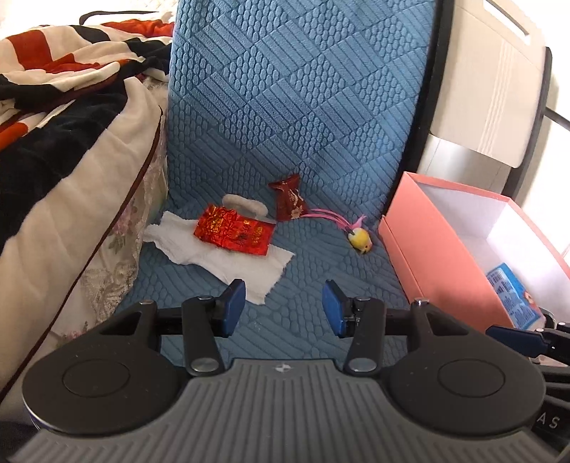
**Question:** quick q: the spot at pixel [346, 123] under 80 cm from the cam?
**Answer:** Yes

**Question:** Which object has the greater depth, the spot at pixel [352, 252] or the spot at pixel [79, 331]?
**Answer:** The spot at pixel [352, 252]

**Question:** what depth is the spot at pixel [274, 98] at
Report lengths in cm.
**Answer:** Roughly 33.3 cm

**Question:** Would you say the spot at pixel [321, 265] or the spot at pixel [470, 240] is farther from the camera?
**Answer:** The spot at pixel [470, 240]

